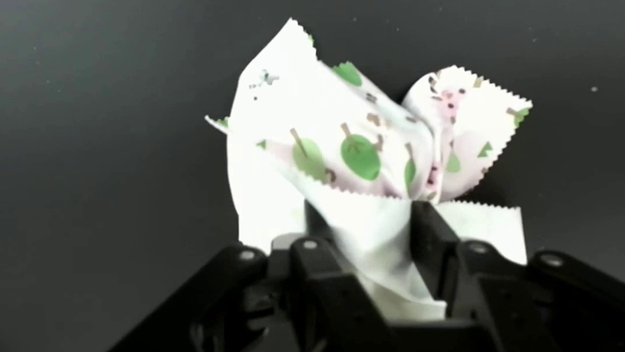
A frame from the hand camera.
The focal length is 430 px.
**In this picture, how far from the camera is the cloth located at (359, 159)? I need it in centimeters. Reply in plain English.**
Seen from the camera, the cloth located at (359, 159) lies at a depth of 15.3 centimeters.

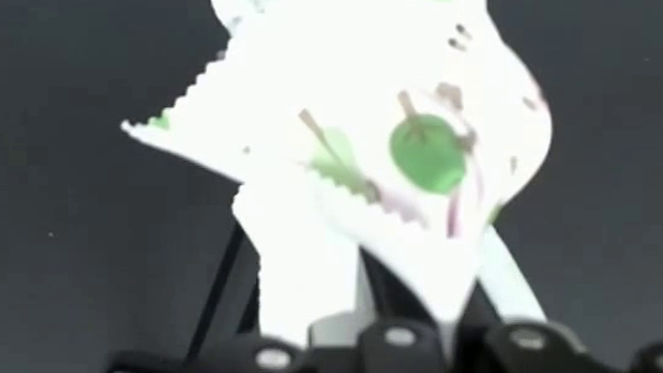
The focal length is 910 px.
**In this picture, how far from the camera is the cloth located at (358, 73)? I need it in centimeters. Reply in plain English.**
Seen from the camera, the cloth located at (358, 73) lies at a depth of 16.8 centimeters.

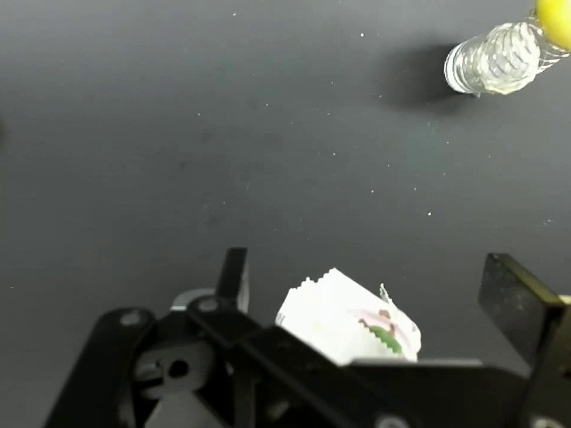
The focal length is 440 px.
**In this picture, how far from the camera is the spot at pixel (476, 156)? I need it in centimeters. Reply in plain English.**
Seen from the camera, the spot at pixel (476, 156) lies at a depth of 45.8 centimeters.

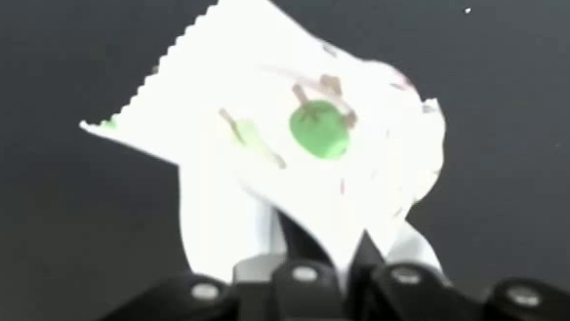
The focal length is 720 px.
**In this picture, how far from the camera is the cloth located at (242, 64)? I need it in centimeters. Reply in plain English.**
Seen from the camera, the cloth located at (242, 64) lies at a depth of 17.8 centimeters.

